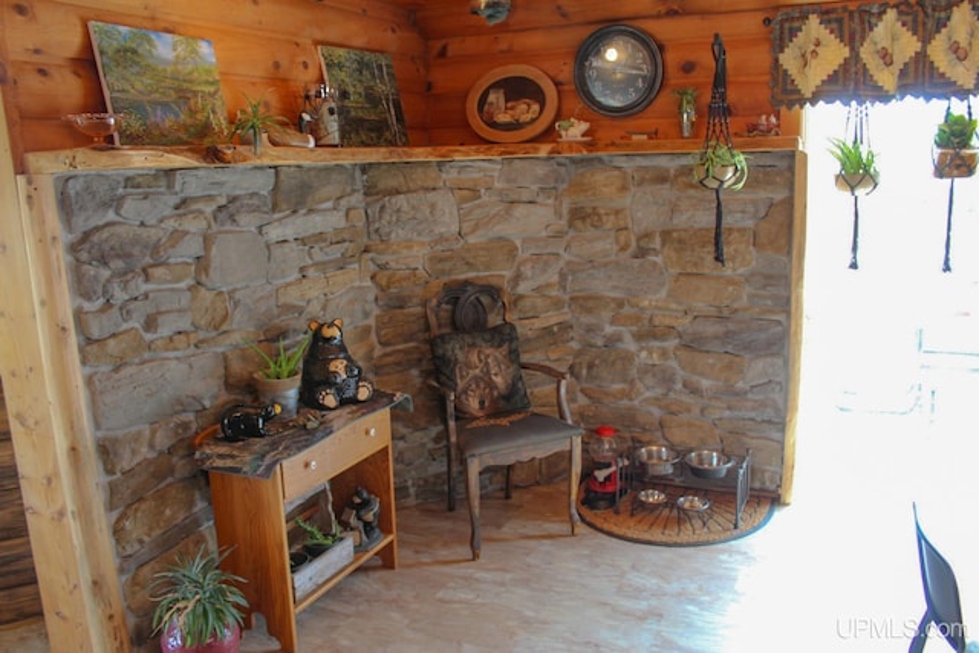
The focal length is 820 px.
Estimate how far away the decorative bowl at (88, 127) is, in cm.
230.5
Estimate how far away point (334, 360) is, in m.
3.051
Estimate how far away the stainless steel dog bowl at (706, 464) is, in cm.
378.0
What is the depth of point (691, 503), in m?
3.641
